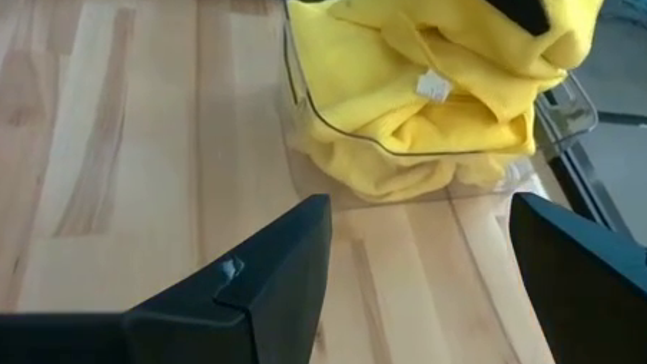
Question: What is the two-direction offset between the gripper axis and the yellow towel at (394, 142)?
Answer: 0.8 cm to the left, then 6.0 cm down

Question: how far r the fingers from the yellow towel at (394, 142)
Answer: approx 21.4 cm

